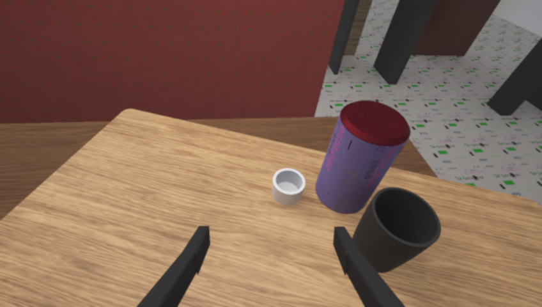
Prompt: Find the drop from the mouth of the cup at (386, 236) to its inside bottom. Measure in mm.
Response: 70

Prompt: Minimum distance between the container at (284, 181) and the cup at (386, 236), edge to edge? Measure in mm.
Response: 69

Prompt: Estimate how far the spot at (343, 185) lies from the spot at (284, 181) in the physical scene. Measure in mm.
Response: 84

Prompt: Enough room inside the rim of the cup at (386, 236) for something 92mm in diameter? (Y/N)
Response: N

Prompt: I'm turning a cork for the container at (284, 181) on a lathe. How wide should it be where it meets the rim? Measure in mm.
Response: 32

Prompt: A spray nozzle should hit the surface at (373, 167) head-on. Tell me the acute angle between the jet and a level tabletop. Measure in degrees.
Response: 0

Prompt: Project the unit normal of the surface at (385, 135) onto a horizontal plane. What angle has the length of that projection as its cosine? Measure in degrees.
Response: 90

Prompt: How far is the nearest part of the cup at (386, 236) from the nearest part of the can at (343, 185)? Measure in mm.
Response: 14

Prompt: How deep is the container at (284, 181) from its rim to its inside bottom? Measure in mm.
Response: 23

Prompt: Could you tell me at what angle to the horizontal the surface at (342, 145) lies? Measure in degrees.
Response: 90

